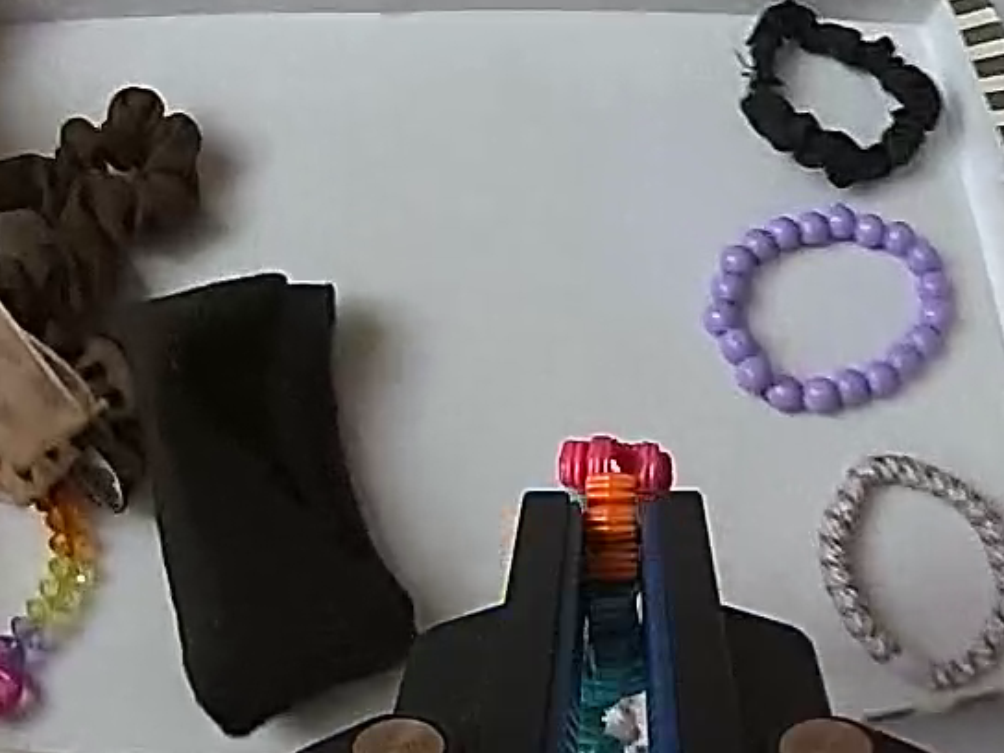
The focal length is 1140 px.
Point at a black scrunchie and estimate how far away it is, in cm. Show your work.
Location: (785, 24)
Edges: (747, 43), (918, 147)
Apparent size = sqrt((918 - 747)**2 + (147 - 43)**2) = 200 px
Physical size ~ 6.1 cm
Depth = focal length * physical size / apparent size = 1140 * 6.1 / 200 = 34.8 cm
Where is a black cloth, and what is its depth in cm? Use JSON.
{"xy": [283, 598], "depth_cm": 22.4}
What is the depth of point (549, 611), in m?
0.101
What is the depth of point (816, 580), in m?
0.275
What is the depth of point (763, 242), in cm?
31.6
